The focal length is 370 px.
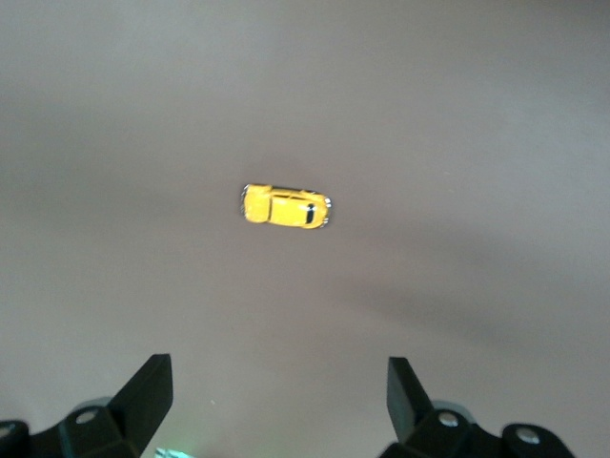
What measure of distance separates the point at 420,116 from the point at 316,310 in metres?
0.29

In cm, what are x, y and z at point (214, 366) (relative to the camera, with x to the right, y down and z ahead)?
(-14.0, 20.7, 55.7)

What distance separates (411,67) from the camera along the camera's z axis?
41.9 centimetres

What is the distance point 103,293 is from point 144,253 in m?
0.10

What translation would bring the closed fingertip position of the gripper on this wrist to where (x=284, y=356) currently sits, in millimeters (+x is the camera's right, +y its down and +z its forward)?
(-23, 126, 379)

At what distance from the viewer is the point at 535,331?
0.50 metres

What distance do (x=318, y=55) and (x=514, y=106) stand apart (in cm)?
23.3

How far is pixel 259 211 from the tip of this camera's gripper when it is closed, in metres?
0.31

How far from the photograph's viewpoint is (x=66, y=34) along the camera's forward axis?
433 mm

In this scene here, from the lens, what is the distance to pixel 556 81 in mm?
413

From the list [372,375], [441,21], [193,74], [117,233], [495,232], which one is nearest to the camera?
[441,21]

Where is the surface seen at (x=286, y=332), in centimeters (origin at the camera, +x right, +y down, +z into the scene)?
(-3.0, 14.7, 53.1)

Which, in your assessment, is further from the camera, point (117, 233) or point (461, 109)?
point (117, 233)

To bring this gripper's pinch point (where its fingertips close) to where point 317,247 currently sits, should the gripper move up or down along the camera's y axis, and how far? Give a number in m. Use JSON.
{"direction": "up", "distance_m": 0.037}

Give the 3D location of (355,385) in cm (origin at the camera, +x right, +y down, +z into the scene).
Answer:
(7.1, 23.0, 54.8)

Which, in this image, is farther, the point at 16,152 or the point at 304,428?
the point at 304,428

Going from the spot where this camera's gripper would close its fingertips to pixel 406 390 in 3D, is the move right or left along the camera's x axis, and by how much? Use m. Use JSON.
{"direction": "right", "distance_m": 0.043}

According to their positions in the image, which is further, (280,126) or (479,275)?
(479,275)

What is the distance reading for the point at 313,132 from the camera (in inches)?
17.64

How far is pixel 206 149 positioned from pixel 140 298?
0.789 feet

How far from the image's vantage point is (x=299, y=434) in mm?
584

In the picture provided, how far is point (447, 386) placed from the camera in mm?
538

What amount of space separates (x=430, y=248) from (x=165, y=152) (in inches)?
14.26

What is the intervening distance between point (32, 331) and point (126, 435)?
0.58 metres

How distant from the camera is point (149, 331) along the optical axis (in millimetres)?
547

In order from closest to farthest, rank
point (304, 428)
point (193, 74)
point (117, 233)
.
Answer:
point (193, 74), point (117, 233), point (304, 428)

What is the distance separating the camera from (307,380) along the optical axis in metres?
0.55
